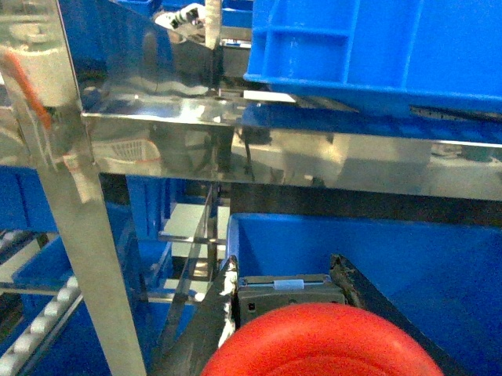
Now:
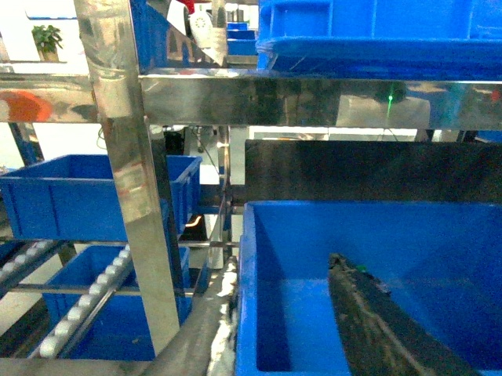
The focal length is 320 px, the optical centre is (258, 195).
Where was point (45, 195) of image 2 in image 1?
[13, 183]
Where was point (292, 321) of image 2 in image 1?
hidden
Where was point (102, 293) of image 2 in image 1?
[72, 298]
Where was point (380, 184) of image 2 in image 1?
[377, 202]
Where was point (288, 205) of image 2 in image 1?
[276, 220]
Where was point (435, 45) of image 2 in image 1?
[484, 104]
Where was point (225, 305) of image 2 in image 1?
on the gripper
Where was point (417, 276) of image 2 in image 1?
[407, 296]
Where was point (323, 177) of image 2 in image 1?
[317, 191]
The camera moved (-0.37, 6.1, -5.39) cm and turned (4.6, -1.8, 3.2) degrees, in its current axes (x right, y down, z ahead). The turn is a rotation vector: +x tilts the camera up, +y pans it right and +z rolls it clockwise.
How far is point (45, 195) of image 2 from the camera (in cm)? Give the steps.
In image 1: (13, 183)
Lens distortion: small
Without the rotation = (13, 183) rotated by (-4.6, 1.8, -3.2) degrees = (29, 222)
Disparity in y = 222 - 195 = 27 px
Pixels from centre = 222 - 195 = 27 px
Depth = (focal length * move down - pixels from centre * move ahead) / disparity = (320 * 6.1 - 27 * (-5.39)) / 27 = (1952 - (-145.53)) / 27 = 2097.53 / 27 = 77.7 cm
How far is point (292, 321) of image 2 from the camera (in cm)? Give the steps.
In image 1: hidden, so can't triangulate
Depth ~ 53.3 cm
